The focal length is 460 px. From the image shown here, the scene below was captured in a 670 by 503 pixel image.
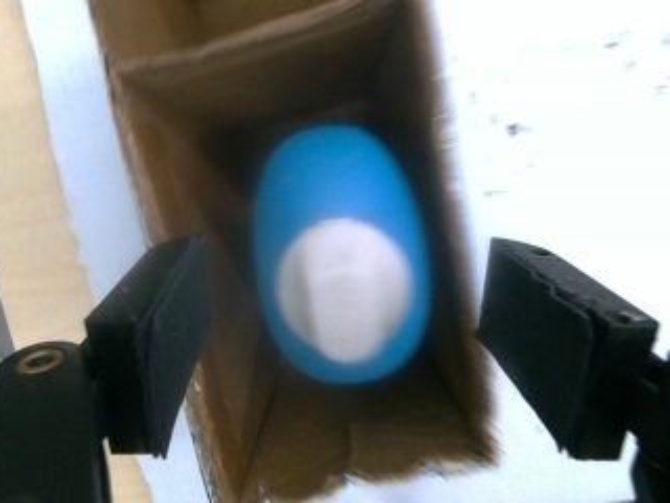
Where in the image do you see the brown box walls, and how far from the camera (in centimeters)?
(170, 126), 17.4 centimeters

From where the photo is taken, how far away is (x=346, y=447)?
0.573 ft

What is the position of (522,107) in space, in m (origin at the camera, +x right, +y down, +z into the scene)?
(0.118, -0.091, 0.296)

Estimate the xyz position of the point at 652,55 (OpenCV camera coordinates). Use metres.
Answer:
(0.194, -0.120, 0.293)

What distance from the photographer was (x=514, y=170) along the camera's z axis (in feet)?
0.983

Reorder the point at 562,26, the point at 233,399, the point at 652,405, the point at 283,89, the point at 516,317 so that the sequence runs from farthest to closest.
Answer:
1. the point at 562,26
2. the point at 283,89
3. the point at 233,399
4. the point at 516,317
5. the point at 652,405

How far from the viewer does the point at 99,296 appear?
316 mm

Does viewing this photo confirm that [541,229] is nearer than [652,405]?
No

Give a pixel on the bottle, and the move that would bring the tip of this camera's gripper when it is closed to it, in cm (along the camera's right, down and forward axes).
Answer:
[340, 189], offset (0.1, -3.0, 4.9)

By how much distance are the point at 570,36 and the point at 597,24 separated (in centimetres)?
1.7

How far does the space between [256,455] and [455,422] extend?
7.9 cm

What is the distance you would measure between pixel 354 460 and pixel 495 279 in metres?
0.101

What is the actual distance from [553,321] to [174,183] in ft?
0.442

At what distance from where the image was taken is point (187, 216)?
0.171m

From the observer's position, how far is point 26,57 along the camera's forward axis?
12.16 inches

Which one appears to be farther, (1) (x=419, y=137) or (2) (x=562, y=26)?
(2) (x=562, y=26)

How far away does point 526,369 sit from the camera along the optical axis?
0.090 m

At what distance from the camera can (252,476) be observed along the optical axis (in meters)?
0.170

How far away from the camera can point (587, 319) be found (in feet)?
0.240
